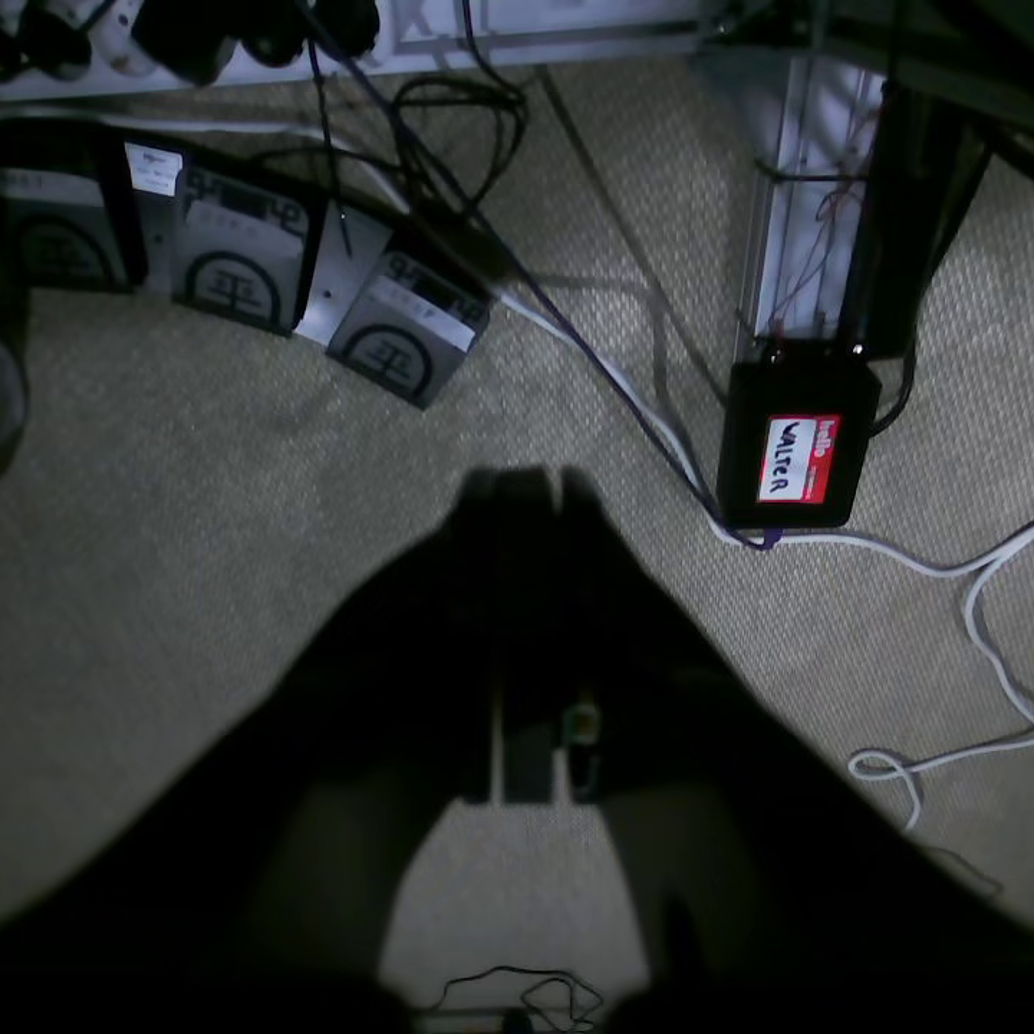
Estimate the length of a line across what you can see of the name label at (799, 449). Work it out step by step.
Actual size ≈ 7.0 cm
Endpoints: (788, 502), (807, 414)
Apparent size = √((807 − 788)² + (502 − 414)²) = 90 px
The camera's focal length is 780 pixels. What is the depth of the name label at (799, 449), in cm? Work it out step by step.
Depth = focal length × actual size / apparent size = 780 × 7.0 / 90 = 60.7 cm
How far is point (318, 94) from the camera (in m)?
0.529
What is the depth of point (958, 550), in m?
0.762
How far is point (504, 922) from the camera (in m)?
1.109
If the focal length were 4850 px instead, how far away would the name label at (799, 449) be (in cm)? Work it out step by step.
Depth = focal length × actual size / apparent size = 4850 × 7.0 / 90 = 377.2 cm
